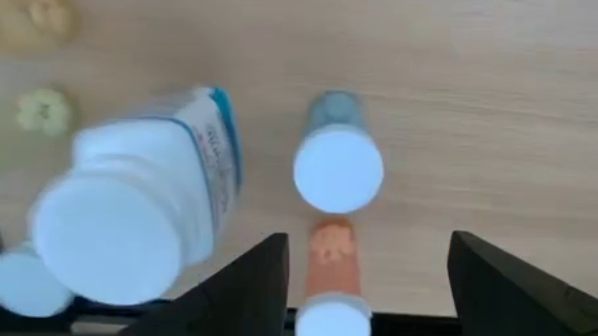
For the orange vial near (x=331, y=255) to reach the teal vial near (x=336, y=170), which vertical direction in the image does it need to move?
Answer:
up
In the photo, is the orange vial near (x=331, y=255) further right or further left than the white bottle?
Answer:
right
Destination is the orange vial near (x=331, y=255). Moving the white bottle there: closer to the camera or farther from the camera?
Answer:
farther
